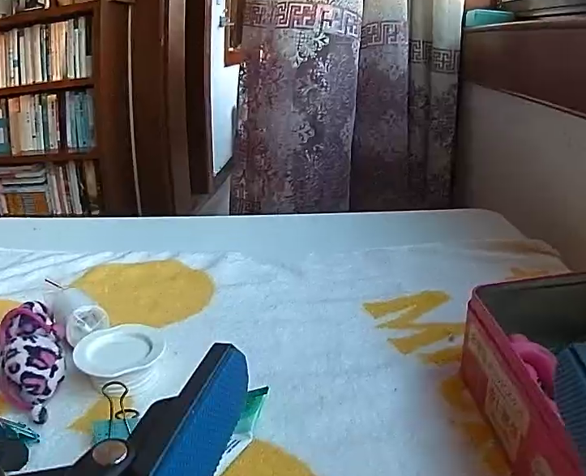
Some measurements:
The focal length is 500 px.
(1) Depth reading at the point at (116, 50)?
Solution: Approximately 62.3in
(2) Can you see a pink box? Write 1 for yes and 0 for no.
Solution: 1
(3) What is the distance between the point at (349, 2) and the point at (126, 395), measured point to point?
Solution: Approximately 29.3in
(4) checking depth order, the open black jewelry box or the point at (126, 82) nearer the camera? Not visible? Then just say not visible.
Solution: not visible
